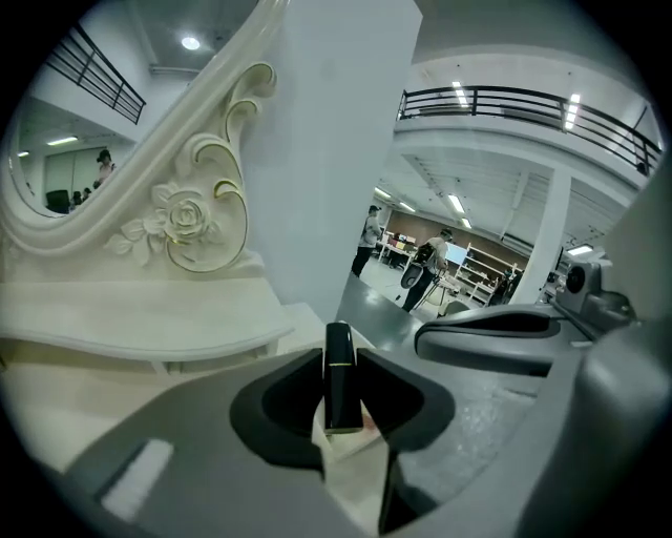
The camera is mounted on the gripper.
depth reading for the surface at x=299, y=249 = 349 millimetres.
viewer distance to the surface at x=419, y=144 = 1785 millimetres.
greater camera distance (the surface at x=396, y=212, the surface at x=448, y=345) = The surface at x=396, y=212.
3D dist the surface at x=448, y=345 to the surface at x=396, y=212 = 5381 millimetres.
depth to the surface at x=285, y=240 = 317 millimetres.
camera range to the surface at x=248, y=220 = 204 millimetres.
